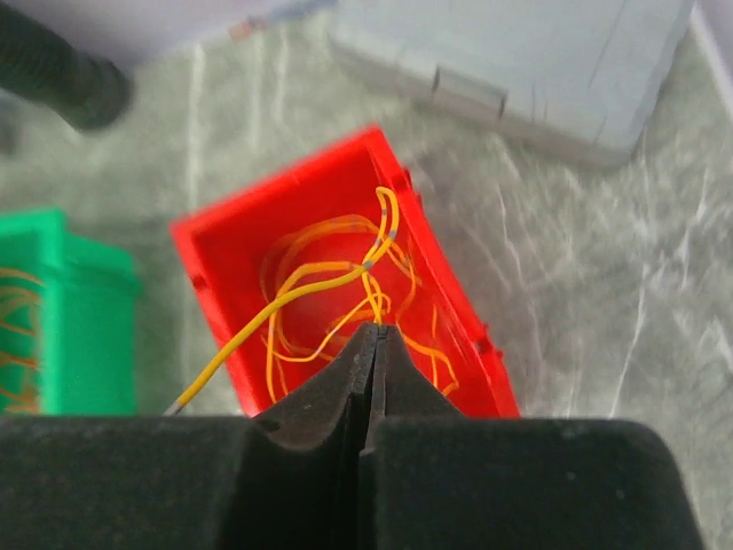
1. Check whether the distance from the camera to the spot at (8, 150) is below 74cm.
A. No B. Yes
B
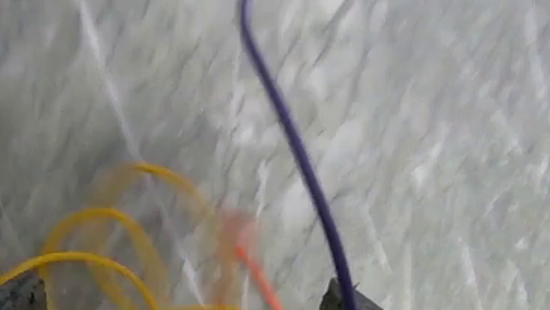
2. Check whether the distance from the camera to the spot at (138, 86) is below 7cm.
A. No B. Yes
A
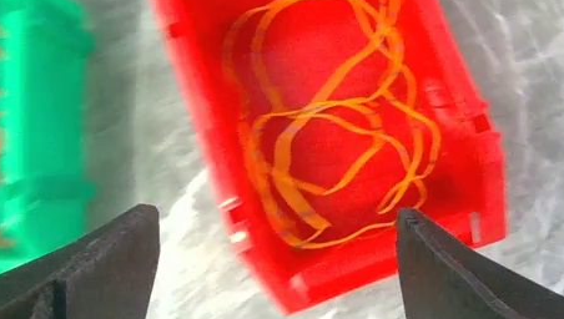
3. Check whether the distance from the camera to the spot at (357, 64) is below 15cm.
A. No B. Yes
A
